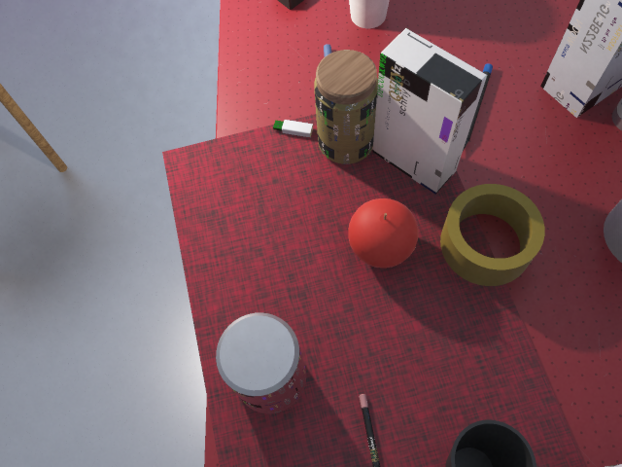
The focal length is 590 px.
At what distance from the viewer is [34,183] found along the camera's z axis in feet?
5.780

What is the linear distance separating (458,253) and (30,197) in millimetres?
1497

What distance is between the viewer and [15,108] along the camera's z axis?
150.2 centimetres

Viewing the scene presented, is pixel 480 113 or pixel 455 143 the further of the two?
pixel 480 113

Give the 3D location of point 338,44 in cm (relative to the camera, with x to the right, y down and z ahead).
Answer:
(3.8, -25.8, 80.6)

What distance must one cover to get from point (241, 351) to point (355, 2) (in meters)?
0.498

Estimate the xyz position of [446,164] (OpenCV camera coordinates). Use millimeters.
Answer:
(148, -75, 646)

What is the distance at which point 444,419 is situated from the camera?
23.21 inches

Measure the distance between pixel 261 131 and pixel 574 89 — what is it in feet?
1.259

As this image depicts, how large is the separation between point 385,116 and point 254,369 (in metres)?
0.309

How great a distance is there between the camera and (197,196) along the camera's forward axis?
71.4 centimetres

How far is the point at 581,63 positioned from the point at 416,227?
278 mm

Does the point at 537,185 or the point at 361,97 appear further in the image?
the point at 537,185

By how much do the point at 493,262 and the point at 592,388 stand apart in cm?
16.0

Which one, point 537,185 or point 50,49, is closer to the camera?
point 537,185

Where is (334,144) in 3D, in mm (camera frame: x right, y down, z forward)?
(27, -103, 682)

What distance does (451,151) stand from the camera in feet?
2.051

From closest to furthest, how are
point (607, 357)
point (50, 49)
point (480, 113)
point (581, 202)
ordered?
1. point (607, 357)
2. point (581, 202)
3. point (480, 113)
4. point (50, 49)

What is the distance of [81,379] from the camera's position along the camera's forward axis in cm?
150.3

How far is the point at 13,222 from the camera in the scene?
1.709m

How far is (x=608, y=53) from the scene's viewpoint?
0.638 m

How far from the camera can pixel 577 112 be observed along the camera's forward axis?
72.7 cm

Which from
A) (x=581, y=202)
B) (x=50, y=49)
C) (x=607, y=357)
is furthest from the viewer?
(x=50, y=49)
